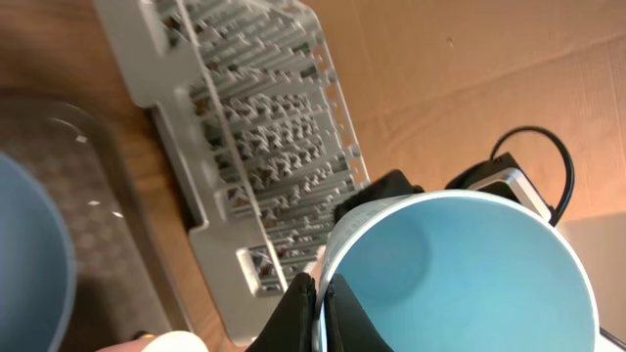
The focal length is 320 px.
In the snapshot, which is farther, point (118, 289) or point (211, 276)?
point (211, 276)

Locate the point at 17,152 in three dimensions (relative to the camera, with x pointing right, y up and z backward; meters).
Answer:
(-0.232, 0.019, -0.244)

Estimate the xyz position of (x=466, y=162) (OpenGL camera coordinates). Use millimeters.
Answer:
(398, 36, -837)

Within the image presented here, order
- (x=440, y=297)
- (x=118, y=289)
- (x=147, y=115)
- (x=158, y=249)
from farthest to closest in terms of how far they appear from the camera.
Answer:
(x=147, y=115) → (x=158, y=249) → (x=118, y=289) → (x=440, y=297)

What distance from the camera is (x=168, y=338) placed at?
9.04 inches

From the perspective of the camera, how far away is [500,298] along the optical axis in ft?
0.339

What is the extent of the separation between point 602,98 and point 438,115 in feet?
1.132

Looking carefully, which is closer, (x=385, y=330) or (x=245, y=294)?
(x=385, y=330)

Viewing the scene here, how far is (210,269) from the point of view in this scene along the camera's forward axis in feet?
1.237

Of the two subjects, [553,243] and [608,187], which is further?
[608,187]

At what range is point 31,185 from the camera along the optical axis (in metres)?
0.207

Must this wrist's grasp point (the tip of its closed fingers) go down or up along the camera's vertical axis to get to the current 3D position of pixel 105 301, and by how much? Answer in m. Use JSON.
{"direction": "down", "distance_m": 0.076}

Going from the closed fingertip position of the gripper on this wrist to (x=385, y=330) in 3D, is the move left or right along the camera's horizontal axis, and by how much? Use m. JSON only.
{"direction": "right", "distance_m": 0.030}

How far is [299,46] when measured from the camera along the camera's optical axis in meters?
0.665

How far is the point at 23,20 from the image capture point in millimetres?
273

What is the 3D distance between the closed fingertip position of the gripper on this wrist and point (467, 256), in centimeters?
5.9

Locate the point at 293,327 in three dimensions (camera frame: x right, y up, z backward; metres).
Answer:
(-0.004, -0.030, -0.063)

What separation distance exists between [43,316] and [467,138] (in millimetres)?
857

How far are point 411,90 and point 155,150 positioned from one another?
2.168ft

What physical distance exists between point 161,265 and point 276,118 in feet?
1.144

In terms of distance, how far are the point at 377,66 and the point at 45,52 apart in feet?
2.309

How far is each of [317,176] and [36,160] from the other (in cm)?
43.5

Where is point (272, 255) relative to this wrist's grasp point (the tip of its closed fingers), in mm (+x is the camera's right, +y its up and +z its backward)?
(-47, -53, -255)

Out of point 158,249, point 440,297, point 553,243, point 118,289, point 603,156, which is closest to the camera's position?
point 553,243

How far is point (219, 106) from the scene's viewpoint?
0.328 m

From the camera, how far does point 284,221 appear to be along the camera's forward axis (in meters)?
0.536

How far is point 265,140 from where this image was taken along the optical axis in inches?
22.19
